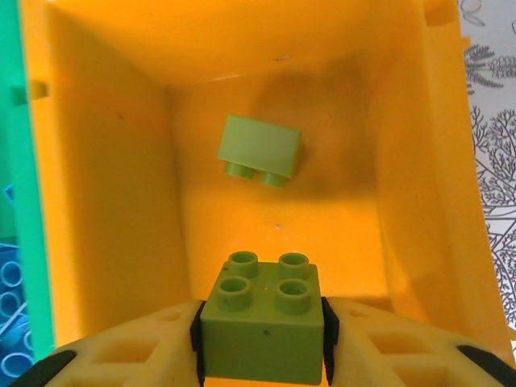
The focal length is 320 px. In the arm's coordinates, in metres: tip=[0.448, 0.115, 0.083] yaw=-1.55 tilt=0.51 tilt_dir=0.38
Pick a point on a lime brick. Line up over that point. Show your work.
Lime brick: at (262, 322)
Where the gripper would land: (264, 313)
Offset right in the image ≈ 0.003 m
Offset up in the image ≈ 0.003 m
Image right, in the arm's axes = (cos(yaw), sin(yaw)) = (cos(-1.55), sin(-1.55)) = (0.021, -1.000)
Image up, in the arm's axes = (-sin(yaw), cos(yaw)) = (1.000, 0.021)
Move = offset right × image right + offset up × image up = 0.003 × (0.021, -1.000) + 0.003 × (1.000, 0.021) = (0.003, -0.003) m
Target = tip + move = (0.448, 0.115) + (0.003, -0.003) = (0.451, 0.112) m
Distance to move = √(0.003² + (-0.003)²) = 0.004 m
Lined up already (within 0.02 m)? 0.004 < 0.02, so yes
